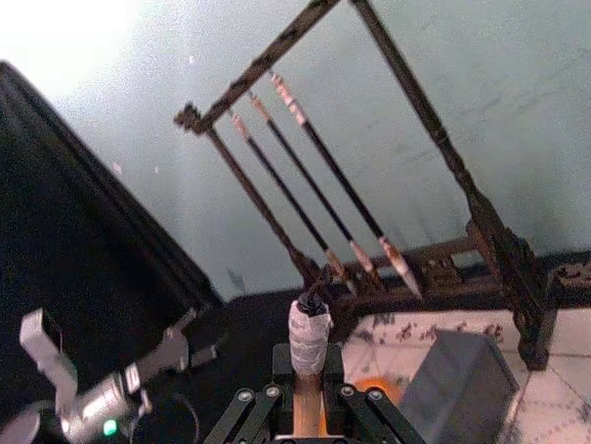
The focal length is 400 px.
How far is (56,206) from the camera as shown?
100.9 cm

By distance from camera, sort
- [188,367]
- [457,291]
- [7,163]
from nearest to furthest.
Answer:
[457,291]
[188,367]
[7,163]

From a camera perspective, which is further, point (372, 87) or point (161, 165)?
point (161, 165)

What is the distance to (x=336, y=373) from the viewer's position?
0.144m

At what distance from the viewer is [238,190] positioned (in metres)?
0.764

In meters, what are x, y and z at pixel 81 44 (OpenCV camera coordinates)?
(-0.412, -0.342, 0.767)

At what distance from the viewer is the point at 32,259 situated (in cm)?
96.1

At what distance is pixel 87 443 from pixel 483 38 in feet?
2.046

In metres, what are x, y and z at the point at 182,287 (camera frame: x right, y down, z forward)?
(-0.309, 0.180, 1.097)

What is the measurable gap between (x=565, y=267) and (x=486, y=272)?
88 millimetres

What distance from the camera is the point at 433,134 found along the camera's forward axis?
1.040ft

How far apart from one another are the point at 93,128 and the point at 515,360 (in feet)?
3.234

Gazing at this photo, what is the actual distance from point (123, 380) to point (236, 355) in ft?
0.897

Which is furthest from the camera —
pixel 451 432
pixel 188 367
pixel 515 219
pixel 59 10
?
pixel 59 10

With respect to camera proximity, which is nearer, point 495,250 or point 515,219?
point 495,250

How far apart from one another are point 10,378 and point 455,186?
1.020m

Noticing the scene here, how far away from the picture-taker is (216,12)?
1.733 ft

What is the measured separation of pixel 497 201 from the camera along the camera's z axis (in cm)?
44.9

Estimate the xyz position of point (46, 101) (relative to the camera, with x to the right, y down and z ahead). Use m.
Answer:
(-0.650, -0.316, 1.037)

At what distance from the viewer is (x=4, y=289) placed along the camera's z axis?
922mm

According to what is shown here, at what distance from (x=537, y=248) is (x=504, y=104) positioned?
0.174 meters

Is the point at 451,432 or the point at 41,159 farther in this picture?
the point at 41,159

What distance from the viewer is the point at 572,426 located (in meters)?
0.276
